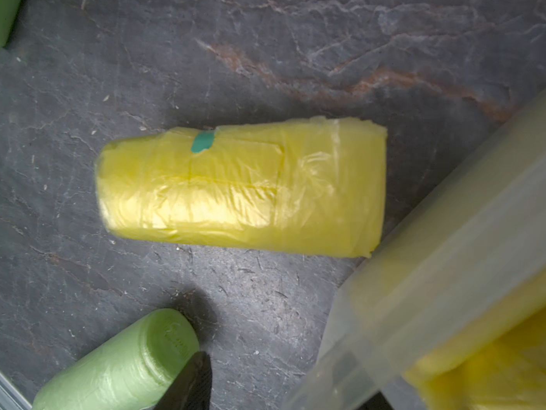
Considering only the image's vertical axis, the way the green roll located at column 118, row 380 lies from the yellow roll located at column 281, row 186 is down.
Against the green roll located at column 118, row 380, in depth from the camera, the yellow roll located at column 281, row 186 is closer.
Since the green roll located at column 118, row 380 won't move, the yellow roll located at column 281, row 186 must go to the left in the image to meet it.
